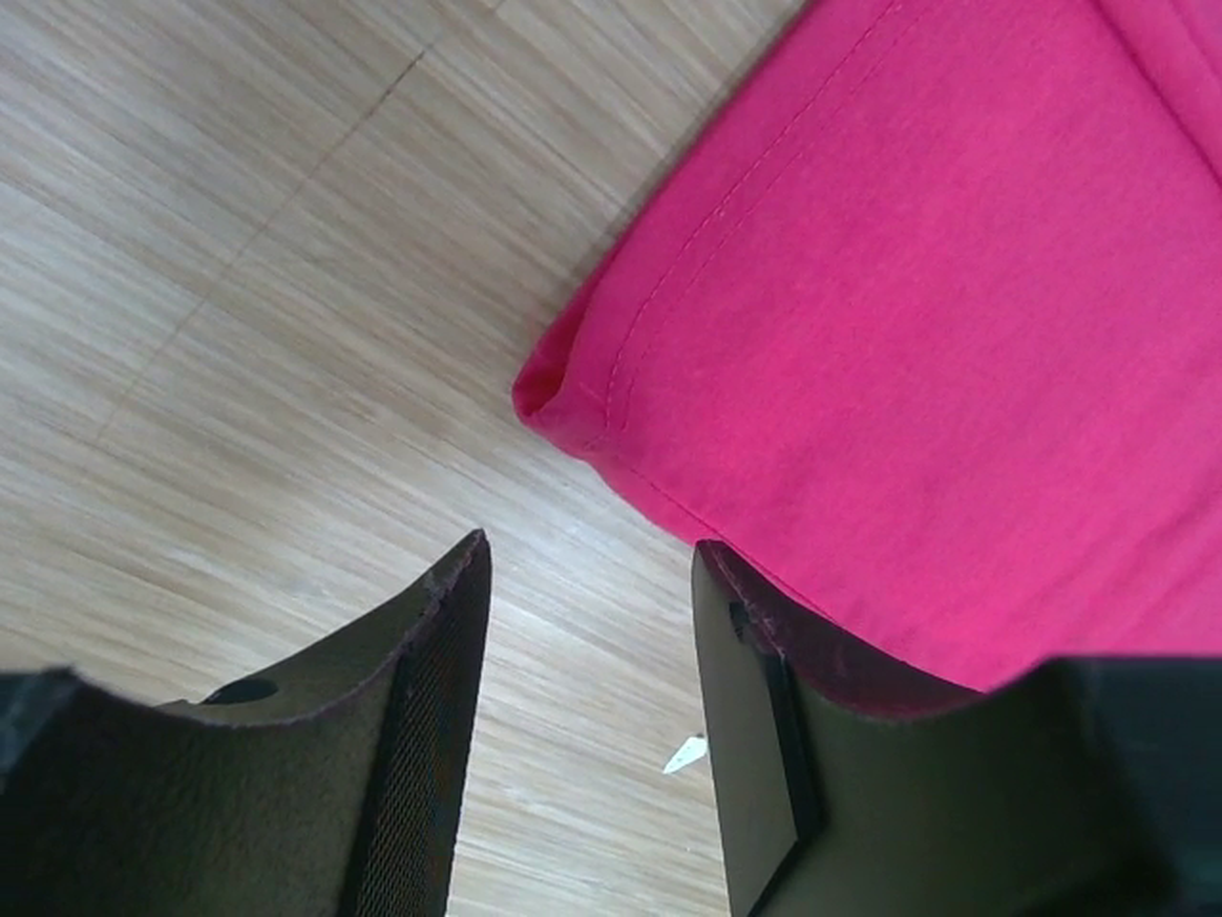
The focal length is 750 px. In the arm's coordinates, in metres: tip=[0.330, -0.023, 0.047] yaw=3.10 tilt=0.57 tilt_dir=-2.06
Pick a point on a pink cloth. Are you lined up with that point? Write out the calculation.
Pink cloth: at (898, 352)
Spot straight below the gripper: (557, 487)
Offset right in the image: about 0.089 m
Offset up in the image: about 0.029 m
Image right, in the arm's axes = (cos(yaw), sin(yaw)) = (cos(3.10), sin(3.10)) = (-0.999, 0.042)
Image up, in the arm's axes = (-sin(yaw), cos(yaw)) = (-0.042, -0.999)
Move = offset right * image right + offset up * image up = 0.089 * (-0.999, 0.042) + 0.029 * (-0.042, -0.999) = (-0.090, -0.025) m
Target = tip + move = (0.330, -0.023) + (-0.090, -0.025) = (0.240, -0.048) m
Length of the move = sqrt((-0.090)^2 + (-0.025)^2) = 0.093 m
Lined up (within 0.02 m)? 0.093 >= 0.02, so no
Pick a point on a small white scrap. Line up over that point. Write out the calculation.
Small white scrap: at (694, 749)
Spot straight below the gripper: (557, 487)
Offset right in the image: about 0.041 m
Offset up in the image: about -0.092 m
Image right, in the arm's axes = (cos(yaw), sin(yaw)) = (cos(3.10), sin(3.10)) = (-0.999, 0.042)
Image up, in the arm's axes = (-sin(yaw), cos(yaw)) = (-0.042, -0.999)
Move = offset right * image right + offset up * image up = 0.041 * (-0.999, 0.042) + (-0.092) * (-0.042, -0.999) = (-0.037, 0.094) m
Target = tip + move = (0.330, -0.023) + (-0.037, 0.094) = (0.293, 0.071) m
Length of the move = sqrt((-0.037)^2 + 0.094^2) = 0.101 m
Lined up to begin with (within 0.02 m)? 0.101 >= 0.02, so no
